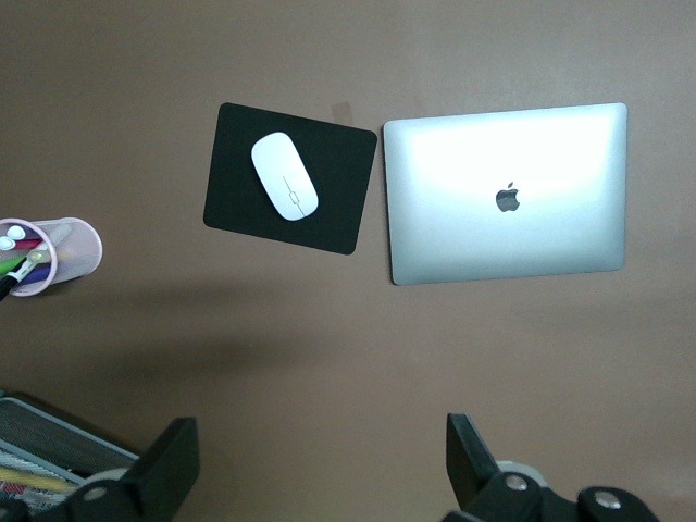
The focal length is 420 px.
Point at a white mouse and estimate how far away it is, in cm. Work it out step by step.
Pixel: (281, 171)
Edges: (264, 137), (304, 216)
Span in the image = √((304 − 264)² + (216 − 137)²) = 89 px
Actual span ≈ 11.0 cm
Depth = focal length × actual span / span in the image = 420 × 11.0 / 89 = 51.9 cm
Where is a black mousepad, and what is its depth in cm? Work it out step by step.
Pixel: (337, 152)
Edges: (211, 163), (366, 194)
Span in the image = √((366 − 211)² + (194 − 163)²) = 158 px
Actual span ≈ 20.5 cm
Depth = focal length × actual span / span in the image = 420 × 20.5 / 158 = 54.5 cm
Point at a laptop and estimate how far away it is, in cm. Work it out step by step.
Pixel: (498, 195)
Edges: (388, 202), (624, 186)
Span in the image = √((624 − 388)² + (202 − 186)²) = 237 px
Actual span ≈ 30.1 cm
Depth = focal length × actual span / span in the image = 420 × 30.1 / 237 = 53.3 cm
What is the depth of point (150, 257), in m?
0.57
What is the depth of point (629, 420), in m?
0.58
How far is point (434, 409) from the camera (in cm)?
59.1
